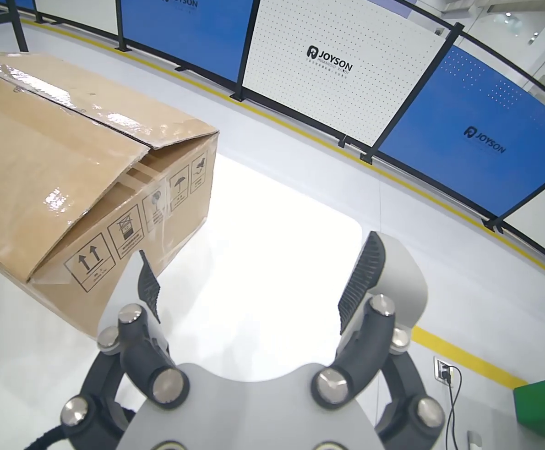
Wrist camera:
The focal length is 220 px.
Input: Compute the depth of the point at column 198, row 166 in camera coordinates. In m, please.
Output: 0.253 m
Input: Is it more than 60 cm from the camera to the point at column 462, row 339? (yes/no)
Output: Yes
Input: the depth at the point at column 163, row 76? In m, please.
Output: 2.015 m
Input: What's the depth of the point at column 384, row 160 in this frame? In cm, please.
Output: 229.1 cm
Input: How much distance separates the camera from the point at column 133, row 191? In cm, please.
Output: 17.3 cm
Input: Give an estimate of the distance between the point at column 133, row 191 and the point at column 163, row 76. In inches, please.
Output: 98.6 in
